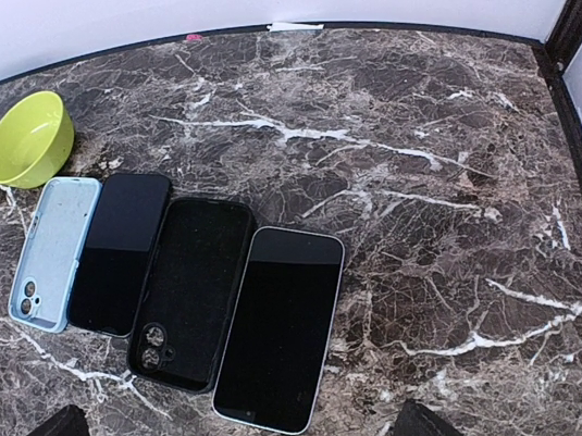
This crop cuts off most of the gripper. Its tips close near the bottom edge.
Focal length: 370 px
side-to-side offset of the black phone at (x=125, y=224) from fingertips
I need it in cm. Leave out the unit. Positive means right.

-10.3

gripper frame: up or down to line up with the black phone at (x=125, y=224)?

down

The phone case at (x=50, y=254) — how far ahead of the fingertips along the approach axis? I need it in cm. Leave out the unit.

22.8

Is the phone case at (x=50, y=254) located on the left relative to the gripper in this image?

Yes

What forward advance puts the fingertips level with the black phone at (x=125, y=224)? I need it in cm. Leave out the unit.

22.9

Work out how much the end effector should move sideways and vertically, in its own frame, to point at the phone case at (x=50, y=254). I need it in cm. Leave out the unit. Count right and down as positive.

(-18.7, 6.5)

